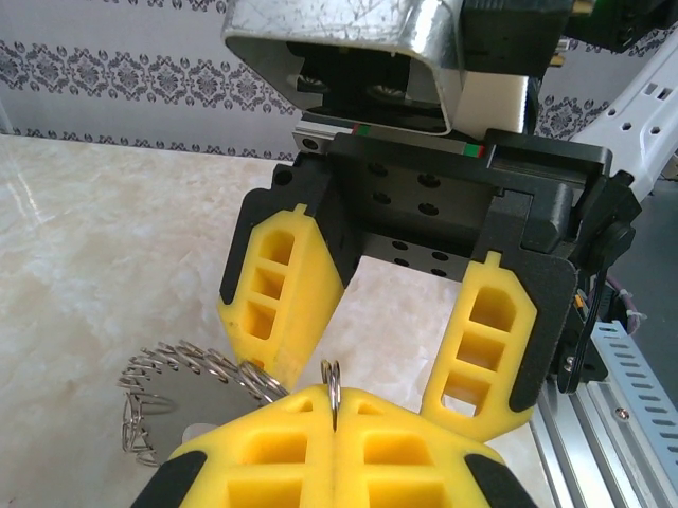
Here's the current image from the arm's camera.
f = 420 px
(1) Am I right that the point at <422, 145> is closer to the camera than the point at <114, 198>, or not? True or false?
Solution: True
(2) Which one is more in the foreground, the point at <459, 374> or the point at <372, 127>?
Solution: point at <459, 374>
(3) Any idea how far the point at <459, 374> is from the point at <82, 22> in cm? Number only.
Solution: 70.0
